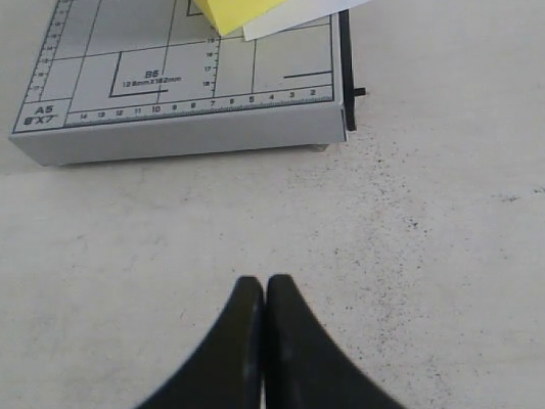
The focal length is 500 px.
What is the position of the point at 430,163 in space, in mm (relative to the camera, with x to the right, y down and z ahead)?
(79, -21, 251)

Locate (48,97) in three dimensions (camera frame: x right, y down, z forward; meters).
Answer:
(-0.123, -0.059, 0.274)

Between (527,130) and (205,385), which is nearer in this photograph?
(205,385)

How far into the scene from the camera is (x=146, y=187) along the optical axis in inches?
11.05

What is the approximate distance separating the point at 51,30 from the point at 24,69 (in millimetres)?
64

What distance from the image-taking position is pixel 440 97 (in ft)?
0.877

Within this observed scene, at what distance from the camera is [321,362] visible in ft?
0.268

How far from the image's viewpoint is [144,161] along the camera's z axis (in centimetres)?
29.0

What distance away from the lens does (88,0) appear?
1.008ft

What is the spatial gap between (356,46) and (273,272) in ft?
0.479

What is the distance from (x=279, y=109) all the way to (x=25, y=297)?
16.3 cm

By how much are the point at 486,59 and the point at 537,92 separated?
0.032m

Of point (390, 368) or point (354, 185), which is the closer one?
point (390, 368)

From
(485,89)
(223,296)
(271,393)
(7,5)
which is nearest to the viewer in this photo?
(271,393)

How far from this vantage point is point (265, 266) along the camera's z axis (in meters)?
0.244

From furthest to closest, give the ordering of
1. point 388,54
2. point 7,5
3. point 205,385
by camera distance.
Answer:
point 7,5 → point 388,54 → point 205,385

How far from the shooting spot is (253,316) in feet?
0.316

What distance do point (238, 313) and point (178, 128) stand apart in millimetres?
173

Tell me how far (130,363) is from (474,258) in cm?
16.2

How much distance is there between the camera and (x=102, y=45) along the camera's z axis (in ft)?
0.937

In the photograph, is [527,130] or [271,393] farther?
[527,130]

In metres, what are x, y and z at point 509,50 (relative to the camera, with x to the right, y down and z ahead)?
(0.128, -0.083, 0.272)

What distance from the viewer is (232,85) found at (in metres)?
0.252
